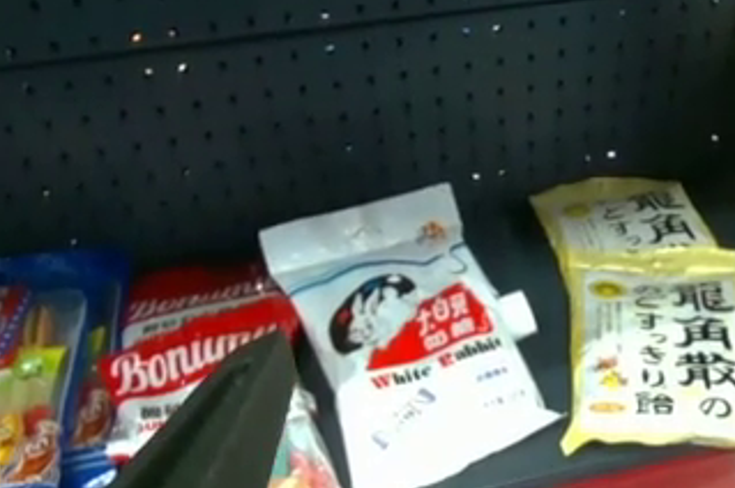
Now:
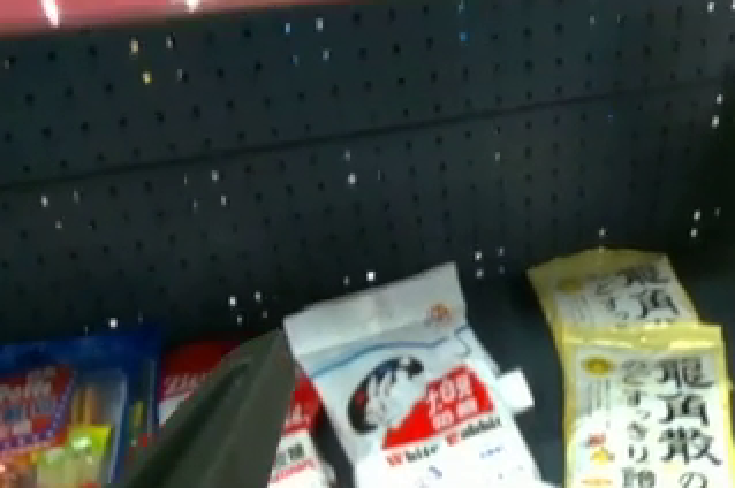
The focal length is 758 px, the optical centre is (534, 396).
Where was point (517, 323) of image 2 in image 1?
[518, 249]
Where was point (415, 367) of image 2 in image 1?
[406, 285]
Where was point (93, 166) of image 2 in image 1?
[45, 55]
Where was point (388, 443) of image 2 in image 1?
[374, 364]
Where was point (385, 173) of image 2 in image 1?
[374, 76]
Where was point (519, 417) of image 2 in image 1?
[521, 342]
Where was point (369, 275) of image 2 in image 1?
[357, 195]
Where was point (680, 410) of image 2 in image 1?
[700, 334]
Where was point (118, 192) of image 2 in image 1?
[75, 87]
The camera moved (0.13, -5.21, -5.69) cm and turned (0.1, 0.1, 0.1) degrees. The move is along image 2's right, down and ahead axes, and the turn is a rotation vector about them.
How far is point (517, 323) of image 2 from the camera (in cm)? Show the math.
In image 1: (518, 249)
Lens distortion: small
With the camera's turn undone = (518, 249) rotated by (-0.1, -0.1, -0.1) degrees = (516, 250)
Disparity in y = 250 - 323 = -73 px
Pixels from centre = 250 - 396 = -146 px
Depth = (focal length * move down - pixels from centre * move ahead) / disparity = (758 * (-5.21) - (-146) * (-5.69)) / (-73) = (-3949.18 - 830.74) / (-73) = -4779.92 / (-73) = 65.5 cm
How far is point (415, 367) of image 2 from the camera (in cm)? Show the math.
In image 1: (406, 285)
Lens distortion: small
With the camera's turn undone = (406, 285) rotated by (-0.1, -0.1, -0.1) degrees = (404, 287)
Disparity in y = 287 - 367 = -80 px
Pixels from centre = 287 - 396 = -109 px
Depth = (focal length * move down - pixels from centre * move ahead) / disparity = (758 * (-5.21) - (-109) * (-5.69)) / (-80) = (-3949.18 - 620.21) / (-80) = -4569.39 / (-80) = 57.1 cm
